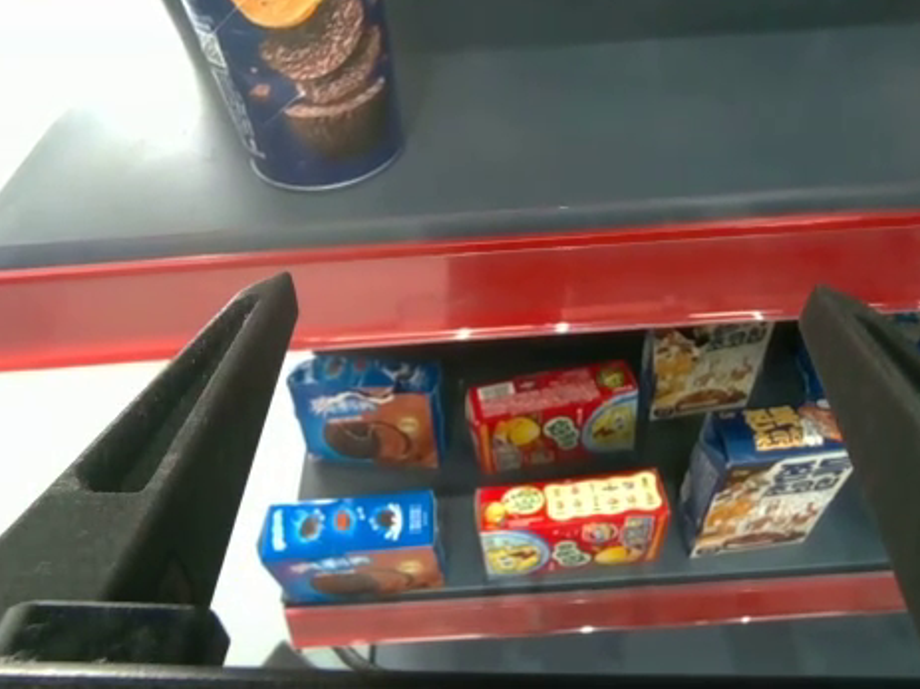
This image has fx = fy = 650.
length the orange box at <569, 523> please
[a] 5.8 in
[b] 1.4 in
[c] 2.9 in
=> a
